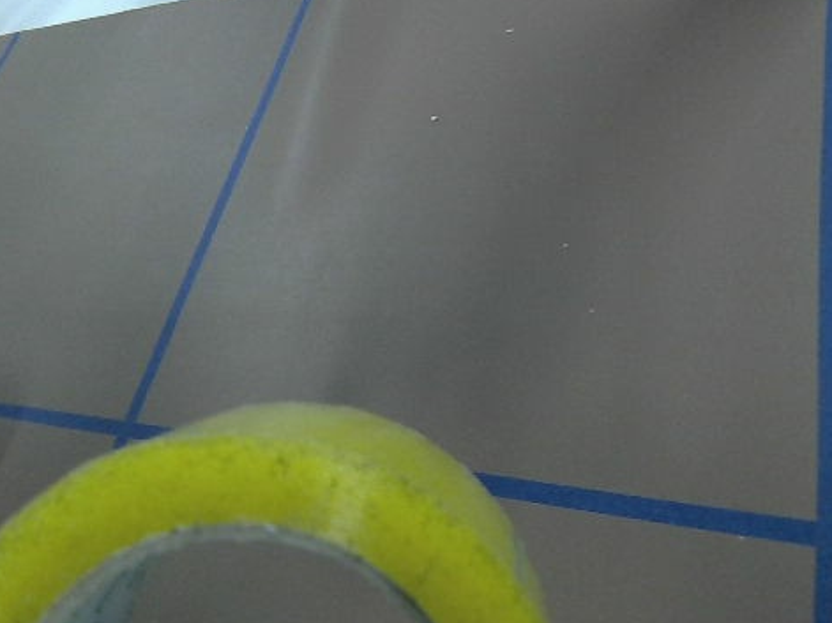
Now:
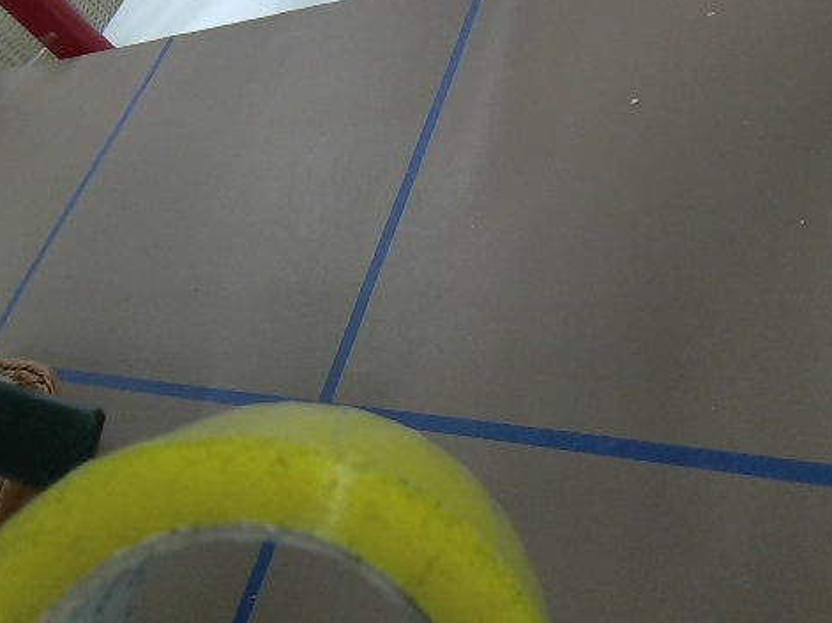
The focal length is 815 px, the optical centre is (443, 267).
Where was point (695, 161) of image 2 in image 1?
[481, 181]
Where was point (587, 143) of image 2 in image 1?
[389, 160]
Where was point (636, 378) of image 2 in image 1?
[408, 398]
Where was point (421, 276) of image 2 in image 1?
[228, 292]
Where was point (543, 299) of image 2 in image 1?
[334, 317]
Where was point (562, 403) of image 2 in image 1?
hidden
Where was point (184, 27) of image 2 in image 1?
[45, 18]
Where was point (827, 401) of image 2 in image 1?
[567, 422]
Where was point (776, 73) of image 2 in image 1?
[560, 93]
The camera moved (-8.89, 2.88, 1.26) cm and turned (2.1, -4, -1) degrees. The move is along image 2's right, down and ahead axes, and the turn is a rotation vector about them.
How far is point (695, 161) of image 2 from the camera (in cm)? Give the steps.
Match in image 1: (481, 181)
Lens distortion: small
Corrected for the turn = (481, 181) rotated by (-2.1, 4, 1) degrees = (539, 212)
Shift in x = 539 − 695 = -156 px
Pixels from centre = 539 − 443 = 96 px
Depth = (focal length × move right − pixels from centre × move ahead) ÷ shift = (815 × (-8.89) − 96 × 1.26) ÷ (-156) = (-7245.35 − 120.96) ÷ (-156) = -7366.31 ÷ (-156) = 47.2 cm
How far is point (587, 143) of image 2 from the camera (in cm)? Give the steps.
Match in image 1: (389, 160)
Lens distortion: small
Corrected for the turn = (389, 160) rotated by (-2.1, 4, 1) degrees = (448, 190)
Shift in x = 448 − 587 = -139 px
Pixels from centre = 448 − 443 = 5 px
Depth = (focal length × move right − pixels from centre × move ahead) ÷ shift = (815 × (-8.89) − 5 × 1.26) ÷ (-139) = (-7245.35 − 6.3) ÷ (-139) = -7251.65 ÷ (-139) = 52.2 cm
